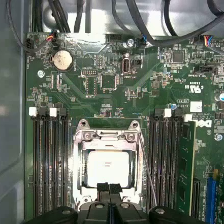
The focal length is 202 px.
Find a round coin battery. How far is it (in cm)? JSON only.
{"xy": [61, 59], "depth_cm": 21.2}
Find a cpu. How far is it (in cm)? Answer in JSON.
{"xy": [107, 167], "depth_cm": 21.6}
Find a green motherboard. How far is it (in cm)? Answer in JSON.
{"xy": [139, 92], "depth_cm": 22.1}
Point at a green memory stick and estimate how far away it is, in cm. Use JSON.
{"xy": [185, 168], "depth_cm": 20.4}
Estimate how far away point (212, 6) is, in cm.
20.6
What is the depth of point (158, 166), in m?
0.223
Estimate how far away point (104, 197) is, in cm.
13.4
